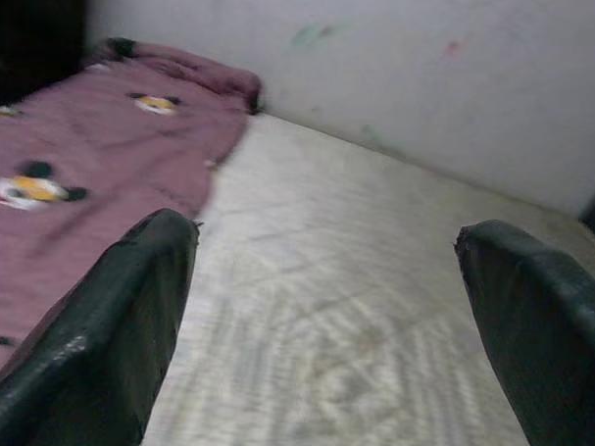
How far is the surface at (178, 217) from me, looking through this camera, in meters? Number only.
0.091
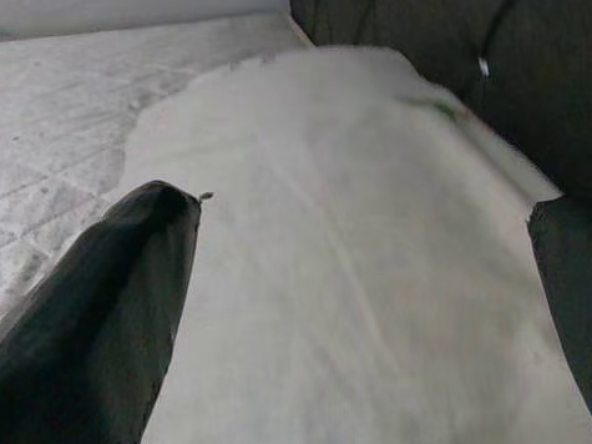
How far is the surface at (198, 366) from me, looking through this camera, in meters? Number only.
0.207
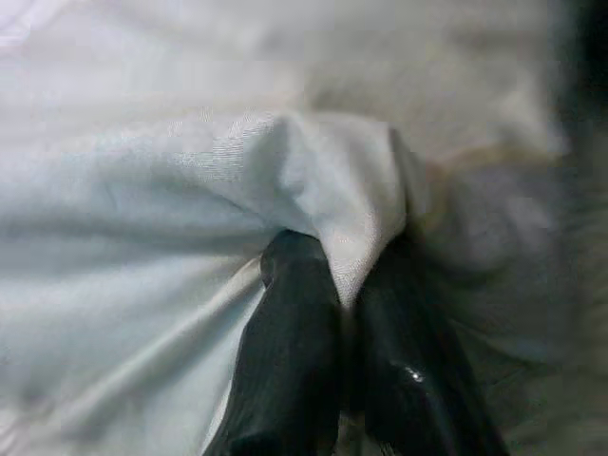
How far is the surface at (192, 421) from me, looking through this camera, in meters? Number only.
0.095
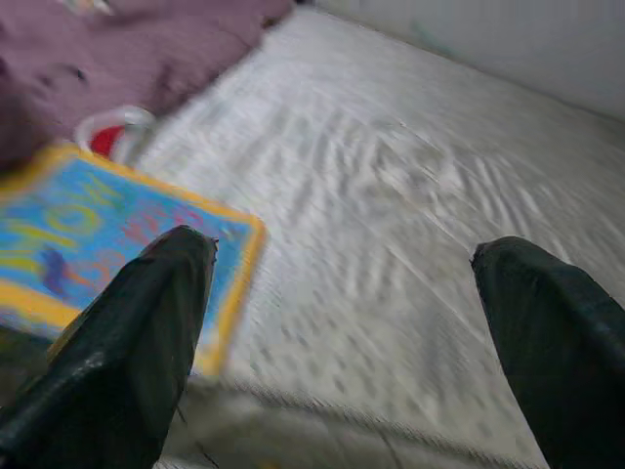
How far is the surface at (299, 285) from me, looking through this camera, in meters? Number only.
0.315
